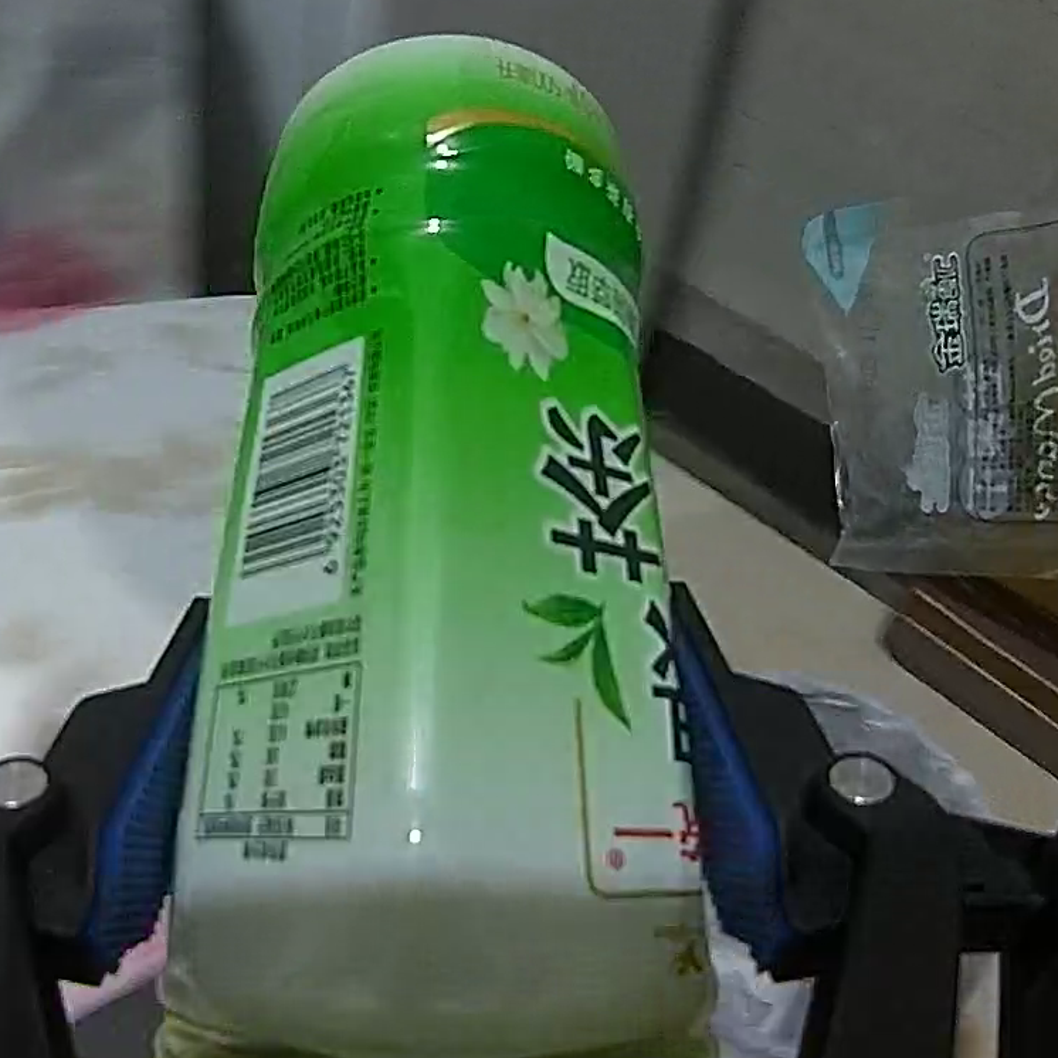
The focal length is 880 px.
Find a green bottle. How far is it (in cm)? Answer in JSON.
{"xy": [434, 1048], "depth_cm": 6.1}
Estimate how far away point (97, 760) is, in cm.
8.0
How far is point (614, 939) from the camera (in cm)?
6.9
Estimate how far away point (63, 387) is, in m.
0.380
